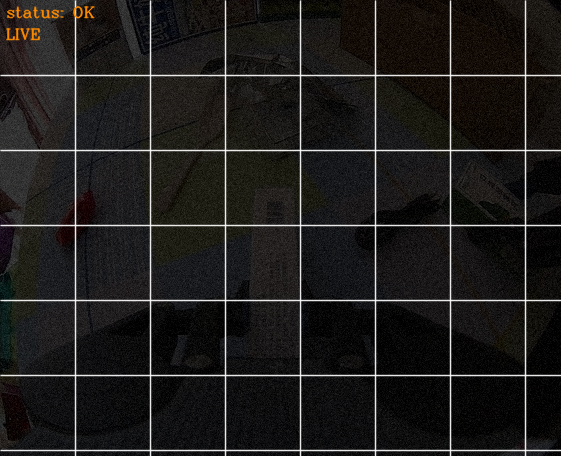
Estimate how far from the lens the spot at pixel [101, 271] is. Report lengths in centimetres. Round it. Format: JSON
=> {"estimate_cm": 18}
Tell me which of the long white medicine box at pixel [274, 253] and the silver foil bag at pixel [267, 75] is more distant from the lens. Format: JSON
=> {"estimate": "silver foil bag"}
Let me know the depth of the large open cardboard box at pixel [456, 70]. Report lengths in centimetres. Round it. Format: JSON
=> {"estimate_cm": 21}
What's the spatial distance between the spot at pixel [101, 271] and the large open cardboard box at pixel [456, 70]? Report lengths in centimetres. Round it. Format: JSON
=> {"estimate_cm": 42}
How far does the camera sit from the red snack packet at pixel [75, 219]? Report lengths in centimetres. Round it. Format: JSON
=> {"estimate_cm": 19}
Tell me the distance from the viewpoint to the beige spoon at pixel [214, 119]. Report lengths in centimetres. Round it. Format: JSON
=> {"estimate_cm": 27}
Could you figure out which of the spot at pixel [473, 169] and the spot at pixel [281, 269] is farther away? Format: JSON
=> {"estimate": "spot at pixel [473, 169]"}
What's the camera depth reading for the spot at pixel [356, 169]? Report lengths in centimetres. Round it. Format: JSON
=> {"estimate_cm": 23}
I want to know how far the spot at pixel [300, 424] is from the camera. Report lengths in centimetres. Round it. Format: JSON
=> {"estimate_cm": 4}
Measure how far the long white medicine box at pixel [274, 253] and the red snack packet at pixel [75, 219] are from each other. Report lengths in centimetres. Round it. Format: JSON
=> {"estimate_cm": 19}
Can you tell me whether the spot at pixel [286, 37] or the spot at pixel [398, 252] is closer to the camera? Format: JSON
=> {"estimate": "spot at pixel [398, 252]"}
